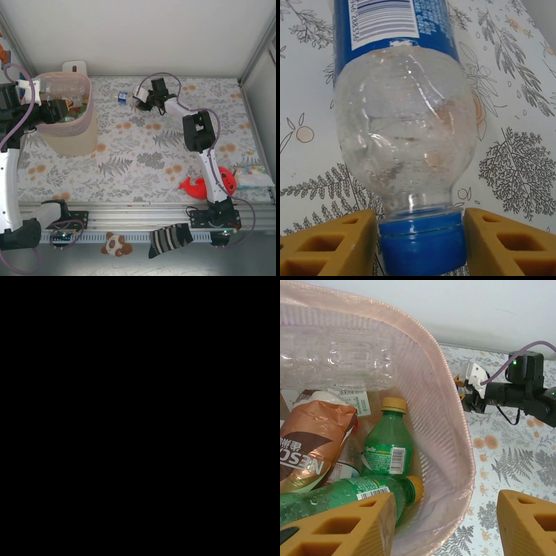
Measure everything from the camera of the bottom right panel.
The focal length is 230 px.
The brown coffee packet seen at 300,452 is located 16 cm from the end effector's fingertips.
